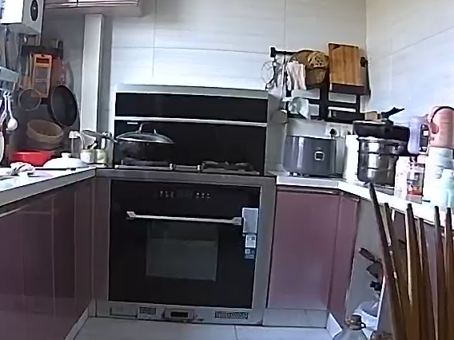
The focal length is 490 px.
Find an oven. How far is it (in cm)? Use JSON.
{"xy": [190, 247], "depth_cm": 252.3}
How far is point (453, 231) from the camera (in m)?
0.304
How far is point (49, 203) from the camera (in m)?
1.788
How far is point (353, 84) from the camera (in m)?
2.791
